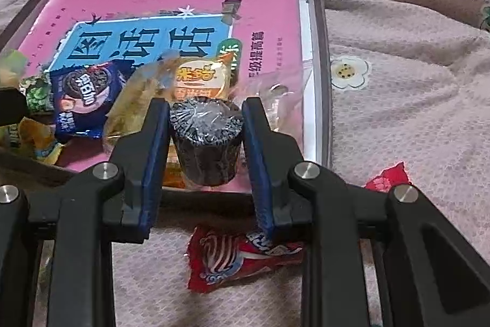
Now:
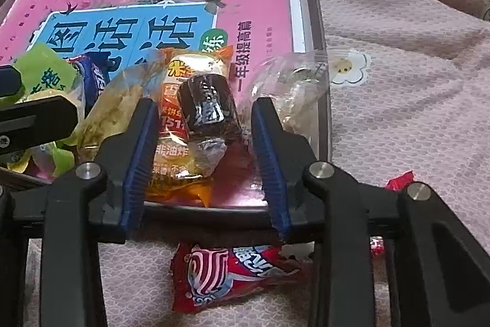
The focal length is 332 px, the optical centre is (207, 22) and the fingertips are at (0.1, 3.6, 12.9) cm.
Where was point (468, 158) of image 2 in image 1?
[459, 154]
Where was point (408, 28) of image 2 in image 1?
[407, 37]
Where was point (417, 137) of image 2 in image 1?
[412, 135]
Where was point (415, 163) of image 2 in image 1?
[410, 158]
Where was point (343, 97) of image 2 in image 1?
[345, 100]
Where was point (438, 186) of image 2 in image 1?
[429, 178]
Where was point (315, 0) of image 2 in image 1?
[322, 13]
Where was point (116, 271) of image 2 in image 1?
[138, 254]
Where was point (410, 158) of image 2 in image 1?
[405, 154]
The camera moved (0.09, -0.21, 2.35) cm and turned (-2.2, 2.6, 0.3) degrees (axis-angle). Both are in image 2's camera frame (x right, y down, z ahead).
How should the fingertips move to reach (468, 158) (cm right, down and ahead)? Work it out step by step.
In image 1: (459, 154)
Lens distortion: too large to triangulate
Depth by eye: about 11.8 cm
Right of the camera: about 13.2 cm
Down from the camera: about 6.9 cm
From the fingertips = (right, down, depth) - fingertips = (13.2, 6.9, 11.8) - (0.1, 3.6, 12.9) = (13.1, 3.3, -1.1) cm
Is that point where the fingertips would close? no
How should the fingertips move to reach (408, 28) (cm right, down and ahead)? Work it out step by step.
In image 1: (407, 37)
Lens distortion: significant, but it mostly cancels in the depth
Corrected for the turn = (407, 37) rotated by (2.2, -2.6, -0.3) degrees = (387, 23)
Shift in x = 387 - 408 = -21 px
Pixels from centre = 387 - 207 = 180 px
Depth = (focal length * move right - pixels from centre * move ahead) / shift = (332 * 0.09 - 180 * 2.35) / (-21) = (29.88 - 423) / (-21) = -393.12 / (-21) = 18.7 cm
Right of the camera: about 13.0 cm
Down from the camera: about 0.4 cm
From the fingertips = (right, down, depth) - fingertips = (13.0, 0.4, 18.7) - (0.1, 3.6, 12.9) = (12.9, -3.2, 5.8) cm
Is that point where the fingertips would close? no
